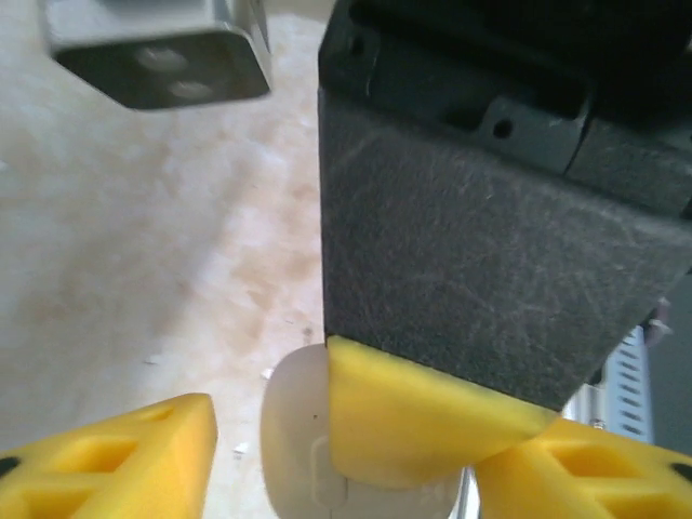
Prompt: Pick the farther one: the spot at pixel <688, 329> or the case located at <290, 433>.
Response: The spot at pixel <688, 329>

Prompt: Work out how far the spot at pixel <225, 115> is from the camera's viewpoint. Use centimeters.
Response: Roughly 37.2 centimeters

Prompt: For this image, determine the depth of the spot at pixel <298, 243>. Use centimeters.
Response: Roughly 33.4 centimeters

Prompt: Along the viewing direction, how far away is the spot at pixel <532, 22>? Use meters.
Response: Roughly 0.059 meters

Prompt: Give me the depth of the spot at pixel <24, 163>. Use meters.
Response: Roughly 0.303 meters

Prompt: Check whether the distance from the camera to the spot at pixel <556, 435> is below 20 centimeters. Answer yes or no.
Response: Yes

